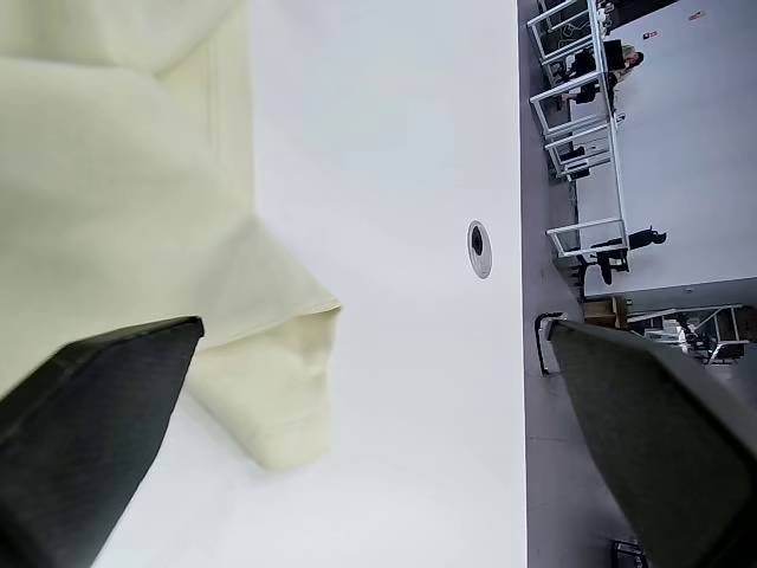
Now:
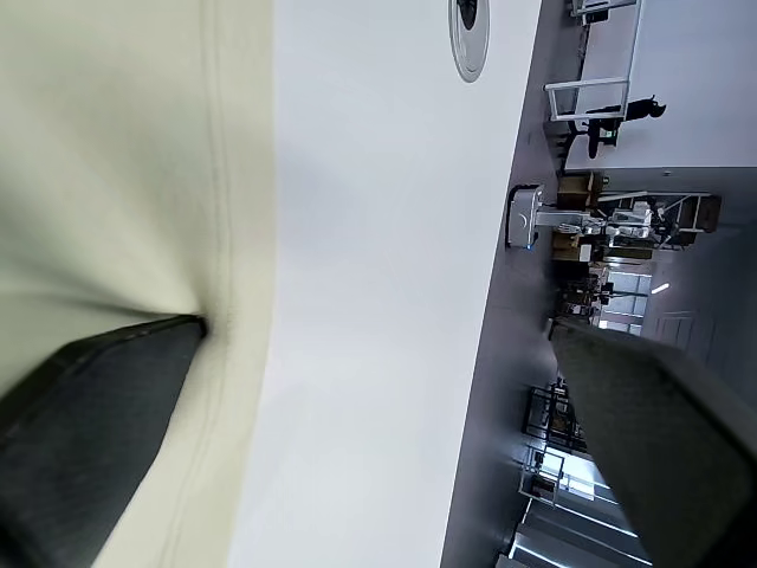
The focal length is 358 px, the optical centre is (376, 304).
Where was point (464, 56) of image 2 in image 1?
[479, 268]
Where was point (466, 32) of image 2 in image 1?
[478, 257]
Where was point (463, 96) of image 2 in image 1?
[482, 287]
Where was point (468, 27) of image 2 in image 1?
[479, 254]
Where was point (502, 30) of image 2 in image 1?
[498, 245]
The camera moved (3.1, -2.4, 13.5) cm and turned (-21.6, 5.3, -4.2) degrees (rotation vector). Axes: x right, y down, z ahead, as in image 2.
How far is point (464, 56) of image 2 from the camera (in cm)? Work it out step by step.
In image 1: (479, 268)
Lens distortion: small
With the camera's turn undone = (479, 268) rotated by (21.6, -5.3, 4.2) degrees = (461, 129)
Shift in y = 129 - 56 = 73 px
Pixels from centre = 129 - 304 = -175 px
Depth = (focal length × move down - pixels from centre × move ahead) / shift = (358 × (-2.4) - (-175) × 13.5) / 73 = (-859.2 - (-2362.5)) / 73 = 1503.3 / 73 = 20.6 cm
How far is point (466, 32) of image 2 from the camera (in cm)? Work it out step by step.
In image 1: (478, 257)
Lens distortion: small
With the camera's turn undone = (478, 257) rotated by (21.6, -5.3, 4.2) degrees = (462, 116)
Shift in y = 116 - 32 = 84 px
Pixels from centre = 116 - 304 = -188 px
Depth = (focal length × move down - pixels from centre × move ahead) / shift = (358 × (-2.4) - (-188) × 13.5) / 84 = (-859.2 - (-2538)) / 84 = 1678.8 / 84 = 20.0 cm
